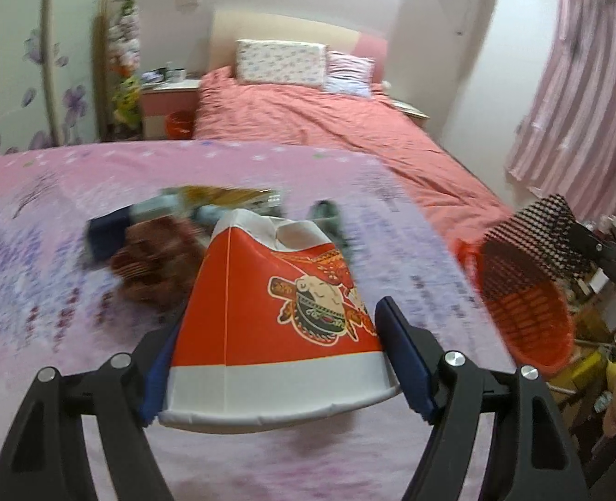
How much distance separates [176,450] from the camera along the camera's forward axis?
150mm

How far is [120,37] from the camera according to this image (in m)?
1.232

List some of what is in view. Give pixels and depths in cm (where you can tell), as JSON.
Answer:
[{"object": "red basket", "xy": [526, 306], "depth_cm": 45.8}, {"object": "pink flowered table", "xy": [14, 255]}]

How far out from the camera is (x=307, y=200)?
1.293 ft

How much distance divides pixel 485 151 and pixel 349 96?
1.662 metres

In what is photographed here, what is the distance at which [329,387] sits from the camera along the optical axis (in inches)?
3.06

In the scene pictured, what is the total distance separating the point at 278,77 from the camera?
1.763 metres

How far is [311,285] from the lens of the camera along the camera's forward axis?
103 mm

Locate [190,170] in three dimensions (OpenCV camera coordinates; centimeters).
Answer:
(-17.6, -12.0, 39.0)

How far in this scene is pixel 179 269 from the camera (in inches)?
7.99

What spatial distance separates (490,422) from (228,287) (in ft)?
0.961

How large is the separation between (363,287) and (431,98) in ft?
10.262

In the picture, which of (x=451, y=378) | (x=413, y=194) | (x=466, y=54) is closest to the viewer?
(x=451, y=378)

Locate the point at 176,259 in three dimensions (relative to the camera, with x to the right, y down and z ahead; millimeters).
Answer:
(-100, 8, 200)

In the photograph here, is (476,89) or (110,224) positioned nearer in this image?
(110,224)

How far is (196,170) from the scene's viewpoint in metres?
0.394

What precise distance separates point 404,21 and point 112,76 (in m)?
2.575

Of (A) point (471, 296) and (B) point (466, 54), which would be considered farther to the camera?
(B) point (466, 54)
